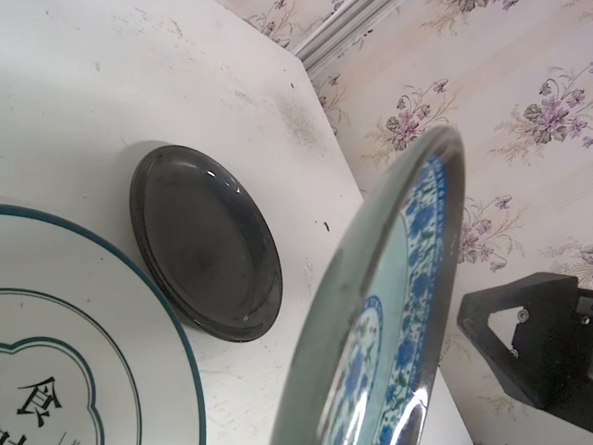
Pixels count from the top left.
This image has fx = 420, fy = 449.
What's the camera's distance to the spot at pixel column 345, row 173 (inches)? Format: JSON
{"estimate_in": 27.4}

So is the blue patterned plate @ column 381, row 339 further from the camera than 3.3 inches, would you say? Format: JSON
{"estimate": true}

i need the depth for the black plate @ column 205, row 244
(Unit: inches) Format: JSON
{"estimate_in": 12.7}

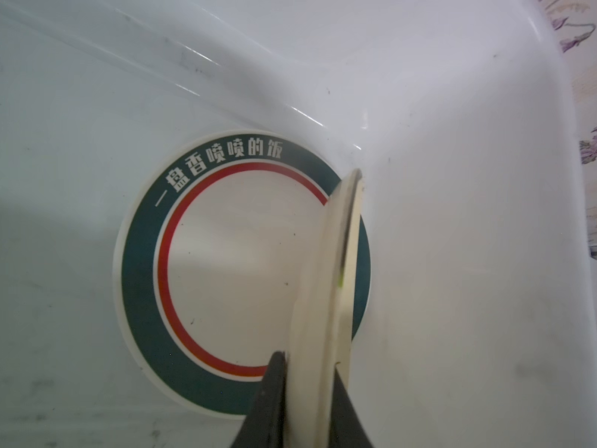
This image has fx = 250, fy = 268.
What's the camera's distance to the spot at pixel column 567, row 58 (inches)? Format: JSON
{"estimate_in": 8.4}

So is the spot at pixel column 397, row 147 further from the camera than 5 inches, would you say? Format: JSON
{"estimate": true}

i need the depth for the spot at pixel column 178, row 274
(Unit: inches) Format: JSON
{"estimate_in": 6.3}

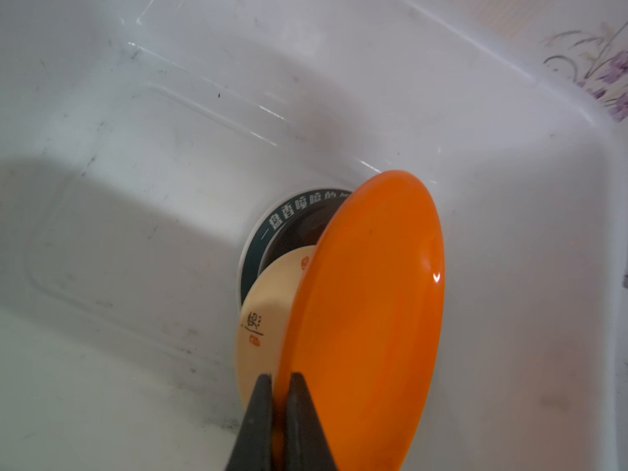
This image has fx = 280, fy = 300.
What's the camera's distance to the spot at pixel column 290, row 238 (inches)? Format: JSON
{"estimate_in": 9.6}

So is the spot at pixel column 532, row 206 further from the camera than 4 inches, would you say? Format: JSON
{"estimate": true}

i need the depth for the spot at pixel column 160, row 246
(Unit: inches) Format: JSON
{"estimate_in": 9.1}

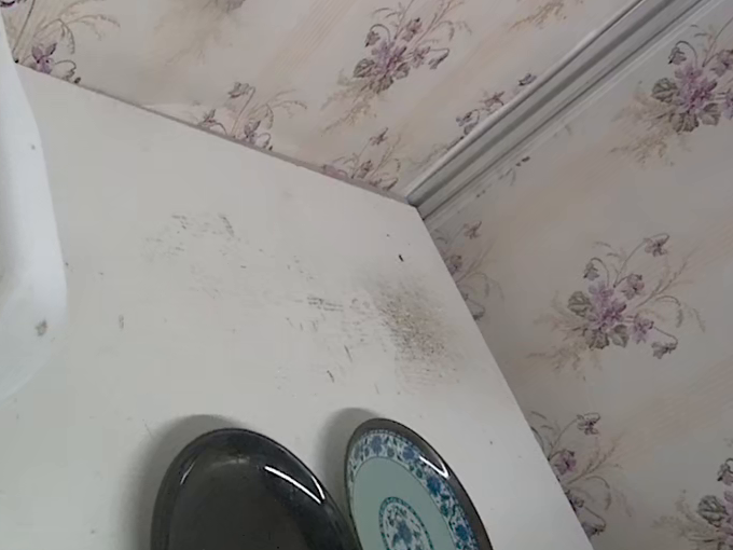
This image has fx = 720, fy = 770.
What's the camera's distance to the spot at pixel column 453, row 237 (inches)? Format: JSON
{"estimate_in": 36.6}

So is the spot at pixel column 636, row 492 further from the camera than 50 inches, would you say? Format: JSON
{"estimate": false}

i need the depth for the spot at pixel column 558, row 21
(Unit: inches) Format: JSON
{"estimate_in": 31.0}

